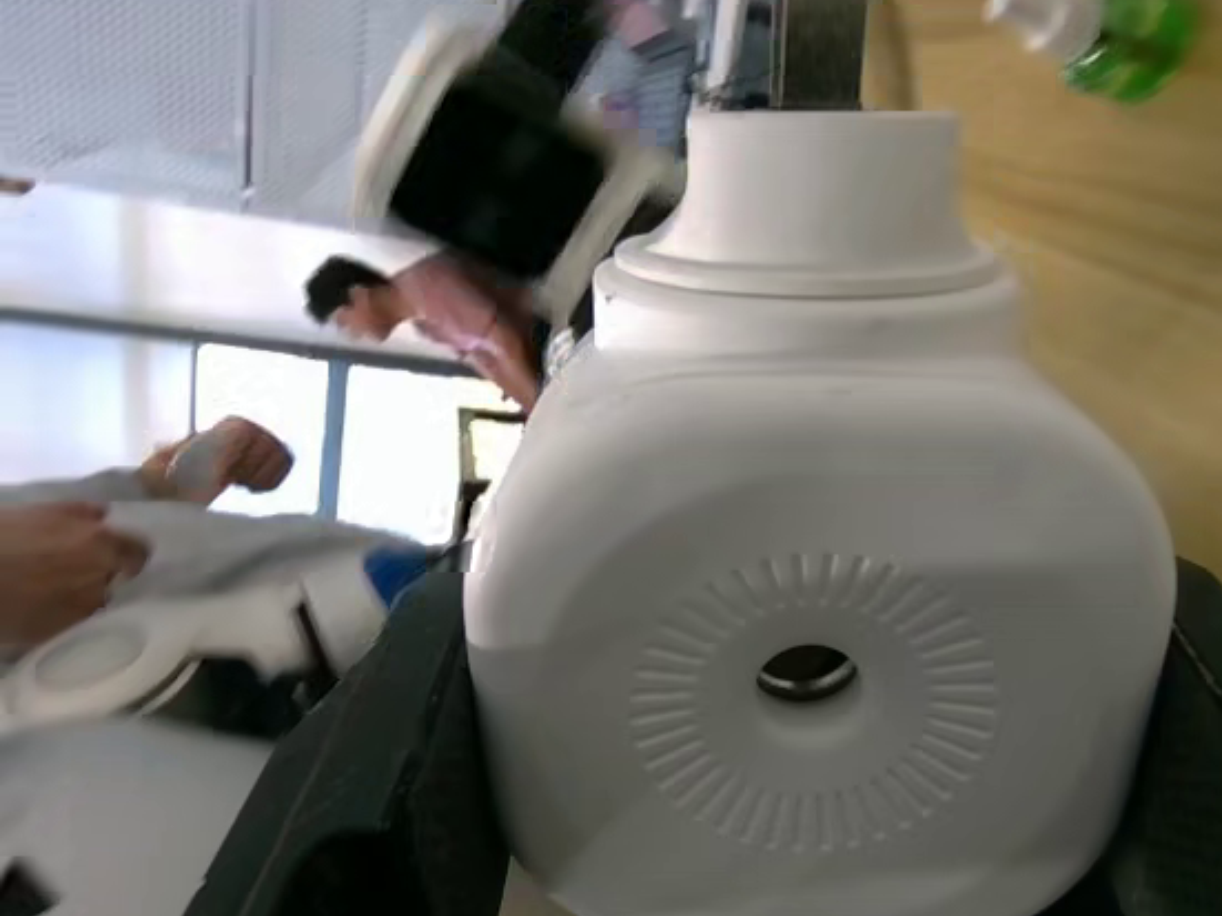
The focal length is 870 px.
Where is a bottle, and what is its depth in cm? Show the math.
Location: (1121, 34)
Edge pixels: (1023, 42), (1192, 42)
Apparent size = 1192 - 1023 = 169 px
Physical size ≈ 6.5 cm
Distance from the camera = focal length × physical size / apparent size = 870 × 6.5 / 169 = 33.5 cm
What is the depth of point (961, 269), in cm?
6.8
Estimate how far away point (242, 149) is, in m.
1.370
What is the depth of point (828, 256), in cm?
6.6
